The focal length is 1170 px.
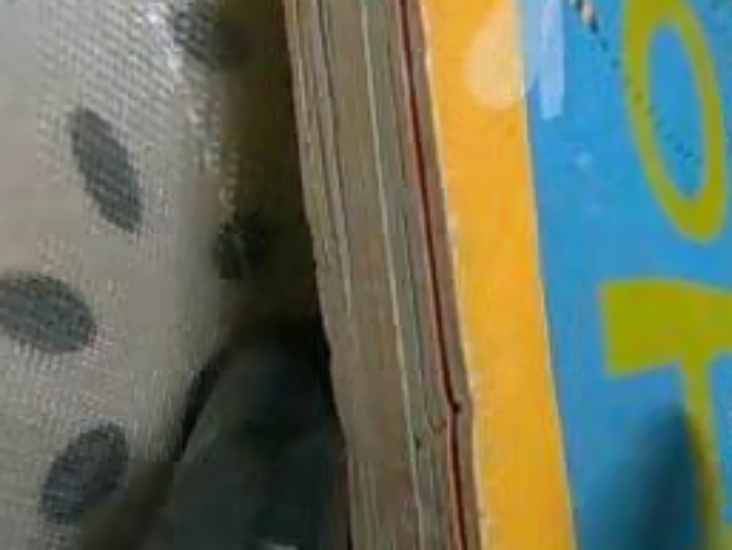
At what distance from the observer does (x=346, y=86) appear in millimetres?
86

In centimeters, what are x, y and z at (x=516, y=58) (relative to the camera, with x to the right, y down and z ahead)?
(1.3, -1.8, 9.6)

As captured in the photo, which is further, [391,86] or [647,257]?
[647,257]

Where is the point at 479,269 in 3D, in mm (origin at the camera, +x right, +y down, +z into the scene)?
(9, 0, 86)

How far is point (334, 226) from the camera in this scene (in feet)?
0.285

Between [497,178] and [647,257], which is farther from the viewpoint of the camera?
[647,257]

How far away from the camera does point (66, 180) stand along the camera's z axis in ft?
0.266

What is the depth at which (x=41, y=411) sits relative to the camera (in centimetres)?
7.8

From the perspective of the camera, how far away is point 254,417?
0.083m

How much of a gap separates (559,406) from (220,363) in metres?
0.027

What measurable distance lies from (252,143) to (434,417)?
3.0 cm

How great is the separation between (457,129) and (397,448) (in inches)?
0.94

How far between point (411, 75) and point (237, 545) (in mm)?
35

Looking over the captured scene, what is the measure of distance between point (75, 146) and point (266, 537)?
0.099 feet

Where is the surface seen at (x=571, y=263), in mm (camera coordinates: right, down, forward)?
(18, -1, 100)

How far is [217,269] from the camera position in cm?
9.4

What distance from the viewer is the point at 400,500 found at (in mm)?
82

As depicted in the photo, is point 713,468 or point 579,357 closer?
point 579,357

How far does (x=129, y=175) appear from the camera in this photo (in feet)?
0.293

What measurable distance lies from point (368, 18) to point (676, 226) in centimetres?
5.4

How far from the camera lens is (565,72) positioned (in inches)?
4.17
